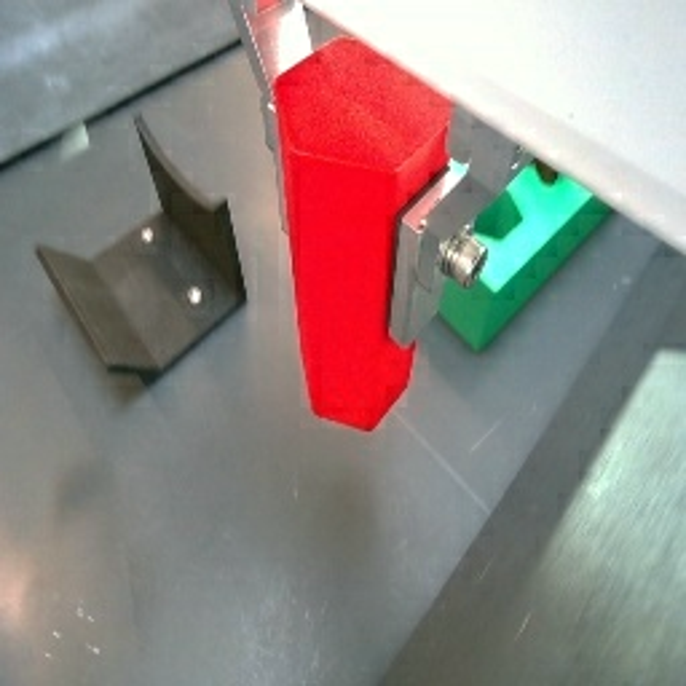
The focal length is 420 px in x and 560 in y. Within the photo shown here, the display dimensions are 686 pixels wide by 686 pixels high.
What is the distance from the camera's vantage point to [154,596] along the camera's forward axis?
0.231m

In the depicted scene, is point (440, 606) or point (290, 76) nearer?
point (290, 76)

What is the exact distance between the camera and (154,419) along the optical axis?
11.18 inches

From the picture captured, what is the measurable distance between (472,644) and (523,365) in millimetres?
159

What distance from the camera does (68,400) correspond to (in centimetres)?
29.3

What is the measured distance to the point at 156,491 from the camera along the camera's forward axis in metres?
0.259

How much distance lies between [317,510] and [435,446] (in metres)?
0.081

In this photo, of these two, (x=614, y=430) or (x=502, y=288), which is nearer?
(x=614, y=430)

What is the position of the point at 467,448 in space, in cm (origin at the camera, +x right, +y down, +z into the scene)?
(8.5, 5.1, 26.7)

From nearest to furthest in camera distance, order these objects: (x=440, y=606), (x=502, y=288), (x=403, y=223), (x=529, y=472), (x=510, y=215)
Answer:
(x=403, y=223) → (x=440, y=606) → (x=529, y=472) → (x=502, y=288) → (x=510, y=215)

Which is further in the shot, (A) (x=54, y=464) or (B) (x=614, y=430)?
(A) (x=54, y=464)

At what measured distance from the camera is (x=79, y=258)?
33.8 cm

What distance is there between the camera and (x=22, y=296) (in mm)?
343

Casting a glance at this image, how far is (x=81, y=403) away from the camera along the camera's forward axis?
0.291 m

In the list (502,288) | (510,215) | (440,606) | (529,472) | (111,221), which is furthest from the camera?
(111,221)

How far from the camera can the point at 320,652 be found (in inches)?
8.51

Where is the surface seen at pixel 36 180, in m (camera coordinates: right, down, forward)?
(-0.302, -0.123, 0.418)

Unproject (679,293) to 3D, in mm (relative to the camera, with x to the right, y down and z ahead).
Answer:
(229, -25, 276)

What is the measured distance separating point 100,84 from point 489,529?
0.514 meters

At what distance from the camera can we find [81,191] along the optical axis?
40.6cm

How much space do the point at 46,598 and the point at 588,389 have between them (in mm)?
334

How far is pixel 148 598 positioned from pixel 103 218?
0.895ft

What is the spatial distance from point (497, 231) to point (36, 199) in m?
0.428
